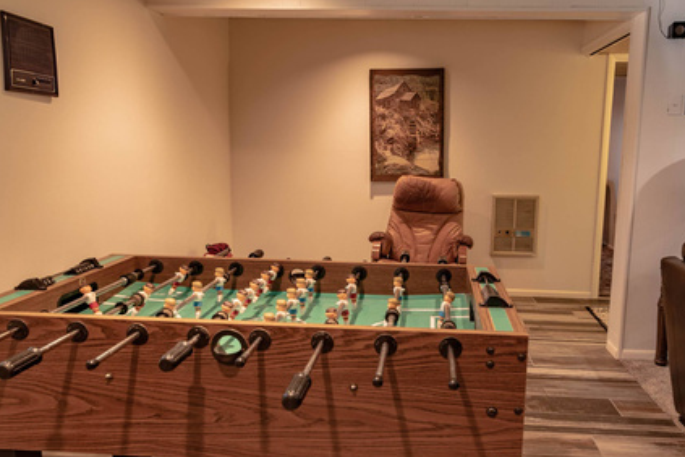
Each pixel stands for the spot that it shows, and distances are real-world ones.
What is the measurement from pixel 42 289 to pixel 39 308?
68 millimetres

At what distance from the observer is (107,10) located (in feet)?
9.98

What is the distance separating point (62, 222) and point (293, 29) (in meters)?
2.80

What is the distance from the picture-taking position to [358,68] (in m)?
4.69

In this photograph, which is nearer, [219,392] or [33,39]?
[219,392]

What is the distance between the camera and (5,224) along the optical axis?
238 centimetres

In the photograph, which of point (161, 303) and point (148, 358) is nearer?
point (148, 358)

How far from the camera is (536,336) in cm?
366

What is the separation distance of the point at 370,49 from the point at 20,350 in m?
3.84

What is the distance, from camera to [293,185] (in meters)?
4.96

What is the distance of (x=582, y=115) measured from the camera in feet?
14.5

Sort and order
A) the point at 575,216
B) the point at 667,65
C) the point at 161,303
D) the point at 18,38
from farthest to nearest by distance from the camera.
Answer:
the point at 575,216, the point at 667,65, the point at 18,38, the point at 161,303

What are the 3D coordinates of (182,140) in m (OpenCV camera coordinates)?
(-1.07, -0.61, 3.97)

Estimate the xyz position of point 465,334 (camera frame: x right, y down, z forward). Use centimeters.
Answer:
(30, 25, 125)

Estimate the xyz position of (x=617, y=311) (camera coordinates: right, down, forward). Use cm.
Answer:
(179, 54, 329)

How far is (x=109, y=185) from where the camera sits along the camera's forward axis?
3.07 meters

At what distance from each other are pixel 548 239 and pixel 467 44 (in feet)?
5.92

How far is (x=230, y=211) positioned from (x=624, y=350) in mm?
3425

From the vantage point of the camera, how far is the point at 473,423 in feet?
4.15

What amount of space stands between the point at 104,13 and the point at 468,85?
277 centimetres

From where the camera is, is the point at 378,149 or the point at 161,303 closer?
the point at 161,303

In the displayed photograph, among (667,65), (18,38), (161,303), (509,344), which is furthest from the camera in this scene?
(667,65)

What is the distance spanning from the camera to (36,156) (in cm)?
253
